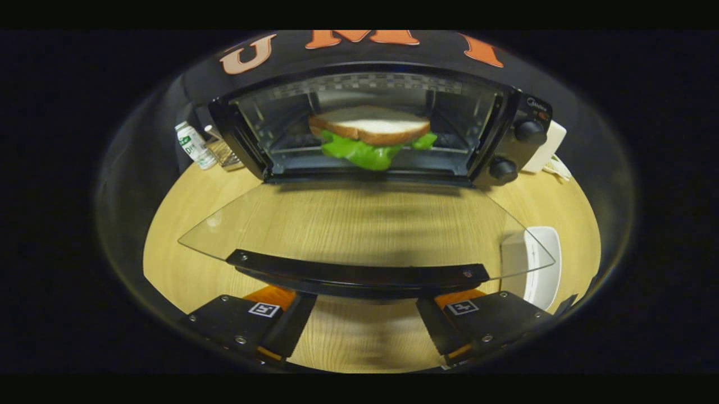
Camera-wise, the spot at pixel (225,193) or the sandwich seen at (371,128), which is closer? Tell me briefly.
The sandwich seen at (371,128) is nearer the lens.
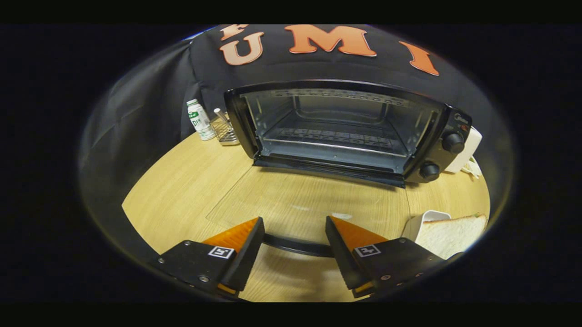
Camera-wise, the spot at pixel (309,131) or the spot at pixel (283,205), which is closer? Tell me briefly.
The spot at pixel (283,205) is nearer the lens.
